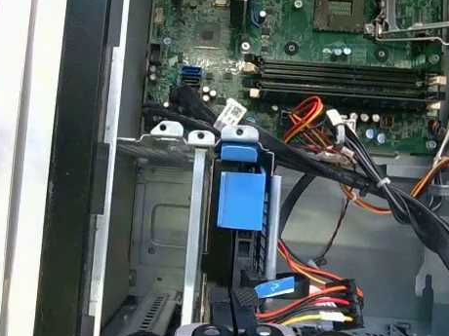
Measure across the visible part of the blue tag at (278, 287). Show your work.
Physical size ≈ 1.8 cm
Opposite edges: (256, 292), (294, 284)
Apparent size = √((294 − 256)² + (292 − 284)²) = 39 px
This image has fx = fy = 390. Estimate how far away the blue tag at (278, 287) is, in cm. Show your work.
Distance from the camera = focal length × physical size / apparent size = 390 × 1.8 / 39 = 18.0 cm
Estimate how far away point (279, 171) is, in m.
0.334
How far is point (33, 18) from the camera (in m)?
0.355
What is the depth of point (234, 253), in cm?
18.3
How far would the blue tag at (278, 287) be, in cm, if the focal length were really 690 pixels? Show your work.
Distance from the camera = focal length × physical size / apparent size = 690 × 1.8 / 39 = 31.8 cm
